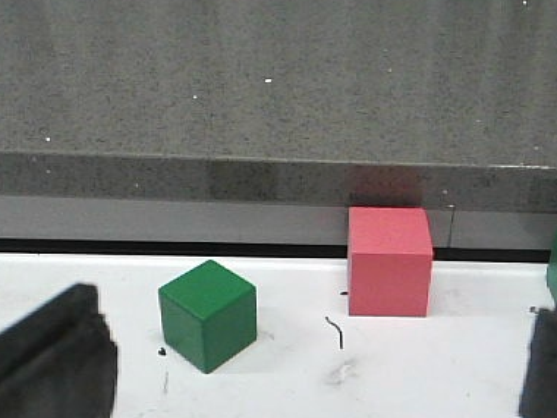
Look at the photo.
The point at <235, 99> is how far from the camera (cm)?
~64.1 centimetres
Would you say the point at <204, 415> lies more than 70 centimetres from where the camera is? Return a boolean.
False
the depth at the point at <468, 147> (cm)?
~56.4 centimetres
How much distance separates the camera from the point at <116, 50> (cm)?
~73.6 centimetres
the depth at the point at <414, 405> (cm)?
~46.9 centimetres
